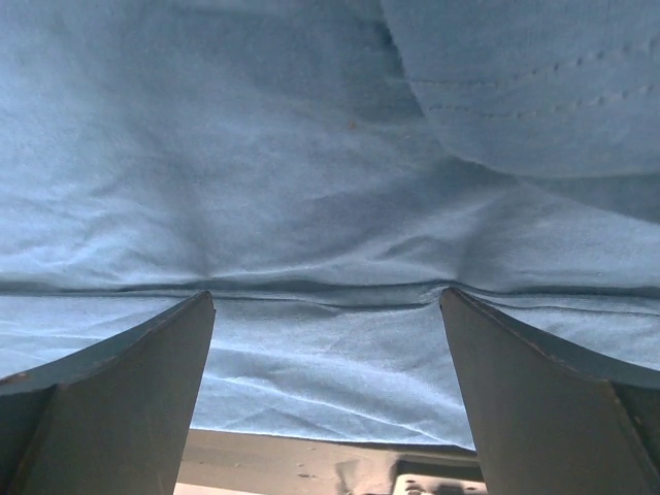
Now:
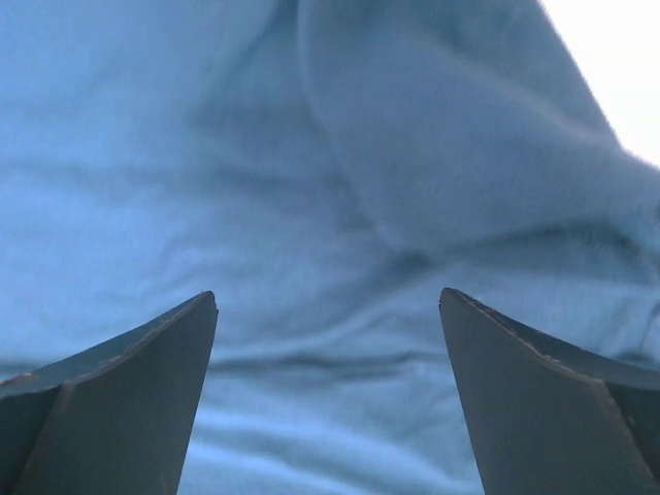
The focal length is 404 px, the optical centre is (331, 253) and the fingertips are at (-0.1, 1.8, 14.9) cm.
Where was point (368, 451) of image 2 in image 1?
[375, 375]
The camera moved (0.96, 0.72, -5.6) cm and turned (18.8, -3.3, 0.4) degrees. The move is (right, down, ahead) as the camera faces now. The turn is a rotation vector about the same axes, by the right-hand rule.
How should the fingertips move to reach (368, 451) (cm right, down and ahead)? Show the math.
In image 1: (375, 375)
Lens distortion: small
Corrected for the turn = (375, 375) rotated by (-18.8, 3.3, -0.4) degrees = (411, 544)
Disparity in y = 544 - 451 = 93 px
Pixels from centre = 544 - 253 = 291 px
Depth = (focal length × move down - pixels from centre × move ahead) / disparity = (404 × 0.72 - 291 × (-5.6)) / 93 = (290.88 - (-1629.6)) / 93 = 1920.48 / 93 = 20.7 cm
Right of the camera = (x - centre x) × depth / focal length = (368 - 331) × 20.7 / 404 = 1.9 cm
Down from the camera = (y - centre y) × depth / focal length = (451 - 253) × 20.7 / 404 = 10.1 cm
From the fingertips = (right, down, depth) - fingertips = (1.9, 10.1, 20.7) - (-0.1, 1.8, 14.9) = (2.0, 8.3, 5.8) cm
Would closing now pinch that exact spot? no
